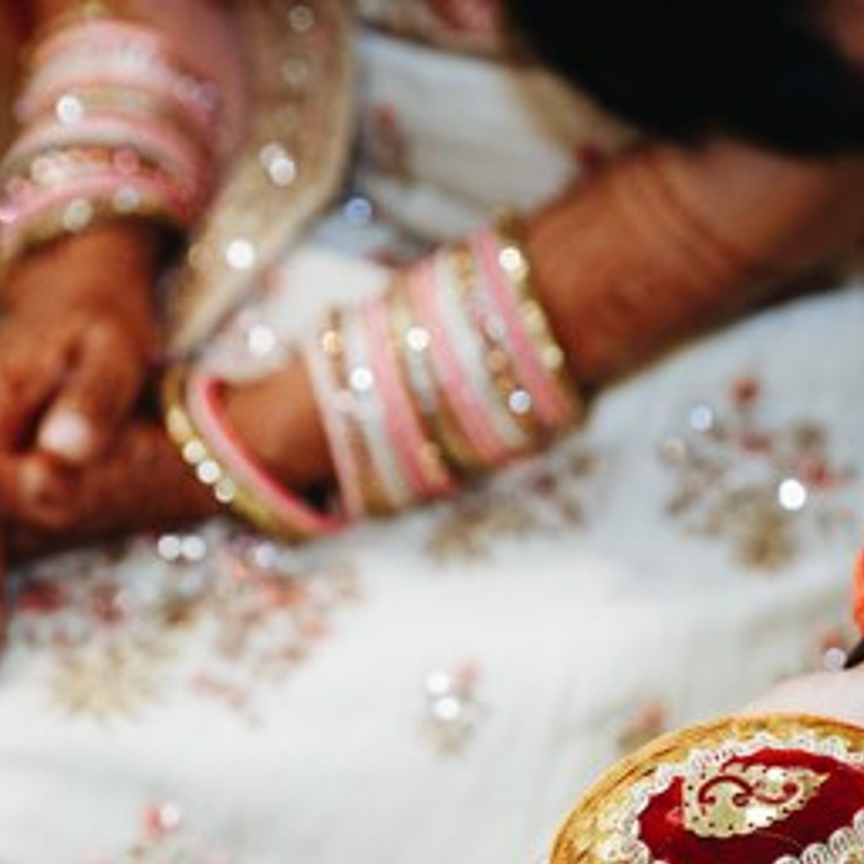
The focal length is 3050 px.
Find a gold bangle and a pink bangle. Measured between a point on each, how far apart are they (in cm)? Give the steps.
Gold bangle: pixel (534, 308), depth: about 91.4 cm
Pink bangle: pixel (453, 366), depth: about 91.2 cm
Offset across the image: about 3.0 cm
Depth offset = 91.4 - 91.2 = 0.2 cm
Distance = sqrt(offset across the image^2 + depth offset^2) = sqrt(3.0^2 + 0.2^2) = 3.0 cm
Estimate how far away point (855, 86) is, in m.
0.871
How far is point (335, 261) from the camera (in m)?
0.978
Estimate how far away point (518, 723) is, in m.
0.858
